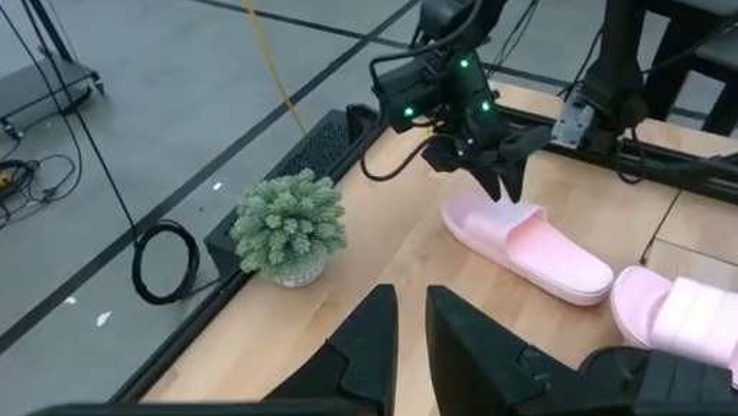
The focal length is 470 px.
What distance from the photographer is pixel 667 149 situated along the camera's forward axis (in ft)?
2.63

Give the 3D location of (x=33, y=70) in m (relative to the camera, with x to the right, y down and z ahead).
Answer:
(-1.980, -0.815, 2.785)

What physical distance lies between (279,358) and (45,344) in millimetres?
1432

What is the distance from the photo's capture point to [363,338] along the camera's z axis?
0.08 m

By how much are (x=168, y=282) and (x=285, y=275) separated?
1292mm

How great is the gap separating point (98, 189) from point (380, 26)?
201.5 cm

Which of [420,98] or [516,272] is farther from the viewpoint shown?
[516,272]

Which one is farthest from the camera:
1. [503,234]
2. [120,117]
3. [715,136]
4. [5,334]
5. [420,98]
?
[120,117]

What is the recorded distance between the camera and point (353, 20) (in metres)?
3.25

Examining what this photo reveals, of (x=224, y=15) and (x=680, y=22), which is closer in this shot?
(x=680, y=22)

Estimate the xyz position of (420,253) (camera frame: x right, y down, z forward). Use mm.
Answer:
(75, 66, 676)

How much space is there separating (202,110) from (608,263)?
7.713 feet

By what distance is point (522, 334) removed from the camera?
576mm

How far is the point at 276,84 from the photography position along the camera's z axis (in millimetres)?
2713

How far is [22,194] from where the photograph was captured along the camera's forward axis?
83.70 inches

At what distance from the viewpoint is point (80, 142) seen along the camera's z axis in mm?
2394

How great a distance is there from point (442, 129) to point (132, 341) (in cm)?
142.0

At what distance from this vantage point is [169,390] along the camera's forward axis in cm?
54.1

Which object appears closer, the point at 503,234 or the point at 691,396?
the point at 691,396

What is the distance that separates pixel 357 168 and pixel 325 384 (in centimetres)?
75.8

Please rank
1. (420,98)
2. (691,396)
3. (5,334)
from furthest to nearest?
(5,334)
(420,98)
(691,396)

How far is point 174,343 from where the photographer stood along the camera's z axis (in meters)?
0.57

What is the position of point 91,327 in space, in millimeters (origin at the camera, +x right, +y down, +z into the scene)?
(-963, 414, 1601)
